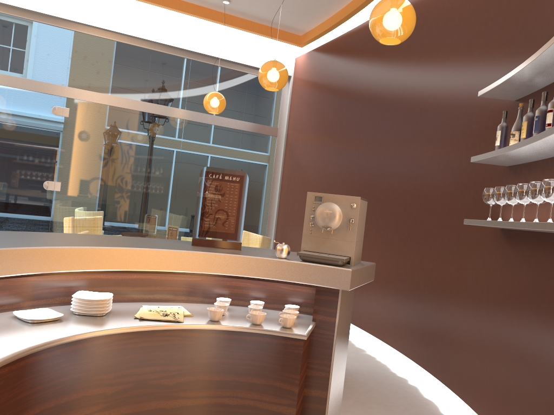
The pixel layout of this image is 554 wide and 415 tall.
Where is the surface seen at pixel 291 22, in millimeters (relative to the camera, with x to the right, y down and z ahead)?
(204, -2642, 6841)

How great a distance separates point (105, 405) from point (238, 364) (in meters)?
0.55

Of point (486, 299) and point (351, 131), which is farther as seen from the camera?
point (351, 131)

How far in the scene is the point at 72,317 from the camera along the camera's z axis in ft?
6.21

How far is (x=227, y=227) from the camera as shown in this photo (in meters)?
2.50

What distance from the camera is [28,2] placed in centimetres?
610

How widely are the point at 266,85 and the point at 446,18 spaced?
1776 millimetres

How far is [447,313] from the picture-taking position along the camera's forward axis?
3874mm

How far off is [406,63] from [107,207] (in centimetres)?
435

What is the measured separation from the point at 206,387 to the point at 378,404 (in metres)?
1.92

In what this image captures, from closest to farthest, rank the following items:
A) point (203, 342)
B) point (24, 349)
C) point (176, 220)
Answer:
1. point (24, 349)
2. point (203, 342)
3. point (176, 220)

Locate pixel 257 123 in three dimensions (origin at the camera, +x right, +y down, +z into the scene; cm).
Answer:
(-31, -134, 765)

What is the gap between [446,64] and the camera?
14.3 ft

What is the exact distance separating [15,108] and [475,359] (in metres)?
5.99

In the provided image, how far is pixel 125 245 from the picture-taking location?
7.03 ft

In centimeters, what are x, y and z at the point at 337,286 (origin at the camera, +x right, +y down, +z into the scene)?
(28, 37, 221)

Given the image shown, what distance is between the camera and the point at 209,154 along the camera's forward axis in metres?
7.32

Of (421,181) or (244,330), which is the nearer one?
(244,330)

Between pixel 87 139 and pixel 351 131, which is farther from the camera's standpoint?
pixel 87 139

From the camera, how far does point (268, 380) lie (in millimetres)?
2061

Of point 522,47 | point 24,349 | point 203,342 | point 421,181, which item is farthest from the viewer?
point 421,181

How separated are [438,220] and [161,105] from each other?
14.6 ft

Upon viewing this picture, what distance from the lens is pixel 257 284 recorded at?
245 cm
